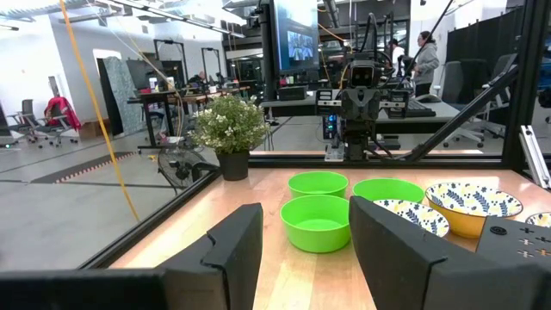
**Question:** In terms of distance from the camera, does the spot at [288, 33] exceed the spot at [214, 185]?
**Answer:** Yes.

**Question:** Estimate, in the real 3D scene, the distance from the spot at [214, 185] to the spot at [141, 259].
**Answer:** About 0.30 m.

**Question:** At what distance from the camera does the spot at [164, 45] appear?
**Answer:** 4.99 m from the camera.

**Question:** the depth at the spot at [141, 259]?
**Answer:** The camera is 0.42 m from the spot at [141, 259].

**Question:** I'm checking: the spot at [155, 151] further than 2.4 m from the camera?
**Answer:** Yes.

